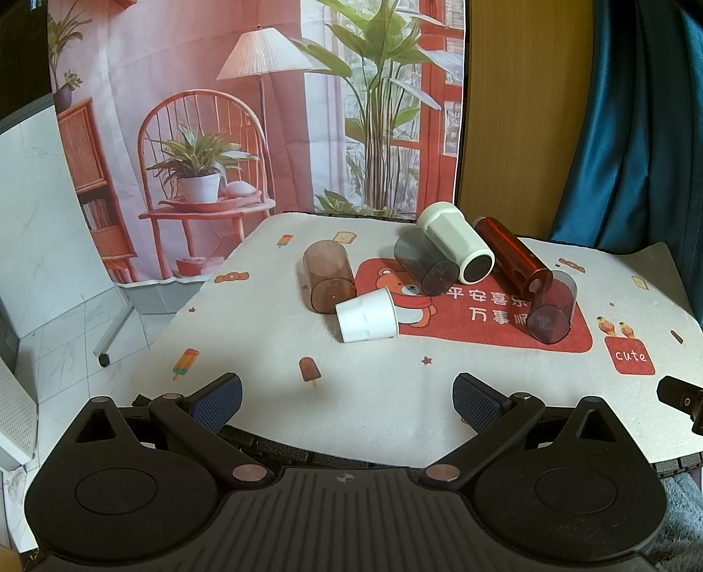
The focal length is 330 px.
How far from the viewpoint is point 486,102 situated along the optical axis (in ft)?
2.003

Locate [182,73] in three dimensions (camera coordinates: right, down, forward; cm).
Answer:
(-41.2, -56.6, 61.0)

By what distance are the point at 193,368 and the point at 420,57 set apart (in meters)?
0.770

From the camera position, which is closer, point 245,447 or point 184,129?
point 245,447

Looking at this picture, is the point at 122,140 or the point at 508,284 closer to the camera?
the point at 508,284

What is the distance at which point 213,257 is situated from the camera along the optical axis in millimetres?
970

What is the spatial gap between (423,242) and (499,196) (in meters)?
0.390

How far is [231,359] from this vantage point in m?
0.385

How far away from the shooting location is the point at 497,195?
713 millimetres

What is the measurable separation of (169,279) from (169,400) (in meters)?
1.096

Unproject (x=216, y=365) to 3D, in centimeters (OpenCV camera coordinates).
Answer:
(-15.7, 8.3, 37.6)

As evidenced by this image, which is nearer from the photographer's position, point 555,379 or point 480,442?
point 480,442

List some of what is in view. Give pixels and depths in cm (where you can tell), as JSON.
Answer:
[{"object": "red tube cup", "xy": [512, 254], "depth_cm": 47.8}, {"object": "brown clear cup", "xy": [328, 277]}, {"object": "table mat", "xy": [378, 396], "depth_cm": 34.3}, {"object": "wooden panel", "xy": [523, 110], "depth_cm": 55.0}, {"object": "printed backdrop", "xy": [246, 110], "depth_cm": 69.2}, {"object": "small white cup", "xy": [368, 316], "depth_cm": 37.5}]

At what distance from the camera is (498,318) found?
1.408ft

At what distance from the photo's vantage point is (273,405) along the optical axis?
0.336 m

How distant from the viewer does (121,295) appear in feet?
3.572

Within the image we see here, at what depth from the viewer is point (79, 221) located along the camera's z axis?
108.2cm

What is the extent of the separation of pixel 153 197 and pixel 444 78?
0.866m
